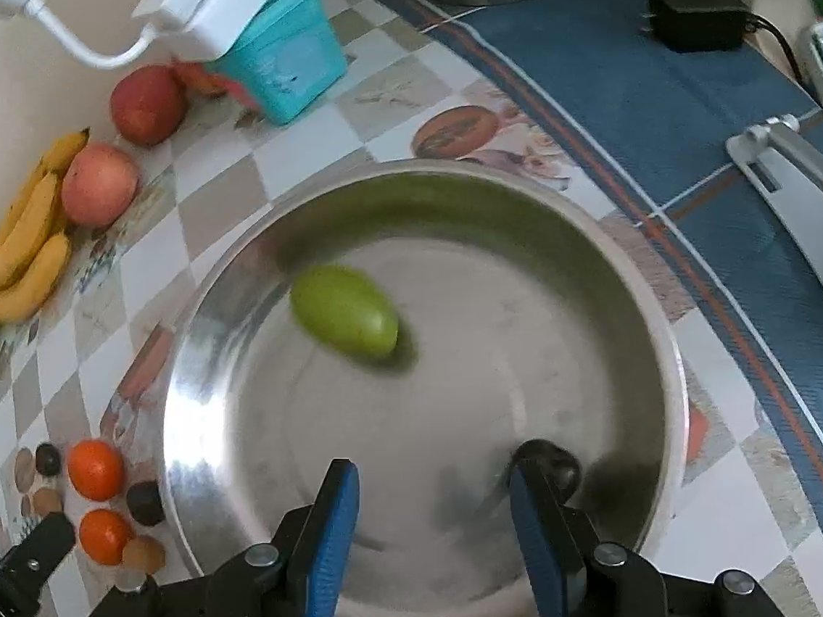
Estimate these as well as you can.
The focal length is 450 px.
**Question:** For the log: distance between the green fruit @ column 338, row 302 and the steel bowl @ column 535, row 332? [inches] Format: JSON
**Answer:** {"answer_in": 3.4}

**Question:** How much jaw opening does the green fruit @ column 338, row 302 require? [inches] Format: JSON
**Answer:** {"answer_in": 1.4}

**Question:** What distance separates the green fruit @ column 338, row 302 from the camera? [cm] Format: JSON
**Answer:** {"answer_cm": 18.9}

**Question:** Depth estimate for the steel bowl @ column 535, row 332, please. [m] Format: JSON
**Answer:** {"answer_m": 0.192}

